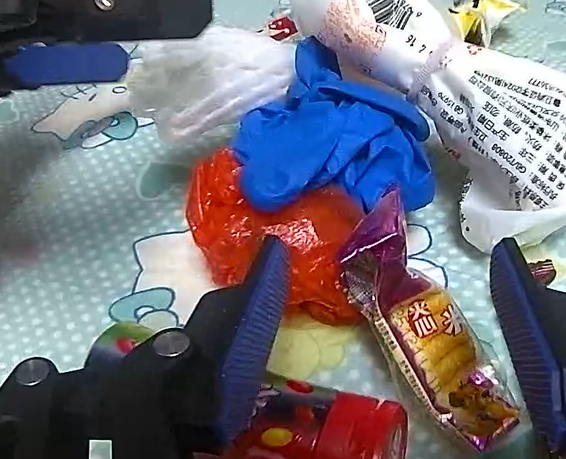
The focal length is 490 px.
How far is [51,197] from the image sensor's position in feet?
0.77

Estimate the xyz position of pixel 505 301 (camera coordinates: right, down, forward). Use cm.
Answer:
(4.9, 1.8, 10.2)

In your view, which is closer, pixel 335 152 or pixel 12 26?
pixel 12 26

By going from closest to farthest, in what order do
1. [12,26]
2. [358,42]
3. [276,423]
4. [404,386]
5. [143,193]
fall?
[12,26]
[276,423]
[404,386]
[358,42]
[143,193]

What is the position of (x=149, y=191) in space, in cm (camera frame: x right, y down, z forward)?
(-6.5, -1.6, 23.1)

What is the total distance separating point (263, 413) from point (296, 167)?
0.234ft

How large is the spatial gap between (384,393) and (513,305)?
6.9cm

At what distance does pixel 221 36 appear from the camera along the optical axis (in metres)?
0.18

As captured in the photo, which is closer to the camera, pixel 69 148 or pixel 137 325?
pixel 137 325

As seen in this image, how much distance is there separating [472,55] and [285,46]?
0.252 feet

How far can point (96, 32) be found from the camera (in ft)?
0.39

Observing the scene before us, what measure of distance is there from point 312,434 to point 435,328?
47 millimetres

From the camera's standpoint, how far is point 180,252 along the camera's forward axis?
0.669 feet

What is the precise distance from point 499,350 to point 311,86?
0.11 meters

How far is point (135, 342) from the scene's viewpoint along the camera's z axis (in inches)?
5.80

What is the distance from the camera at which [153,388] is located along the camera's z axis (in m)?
0.08

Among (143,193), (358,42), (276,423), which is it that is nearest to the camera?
(276,423)

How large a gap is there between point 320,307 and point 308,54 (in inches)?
3.88

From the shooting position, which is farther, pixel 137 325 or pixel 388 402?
pixel 137 325

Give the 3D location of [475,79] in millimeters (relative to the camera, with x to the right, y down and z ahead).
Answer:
(68, -53, 159)

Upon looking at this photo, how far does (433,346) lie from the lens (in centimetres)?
13.7

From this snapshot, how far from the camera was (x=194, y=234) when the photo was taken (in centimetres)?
16.6

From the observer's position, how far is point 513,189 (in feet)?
0.52
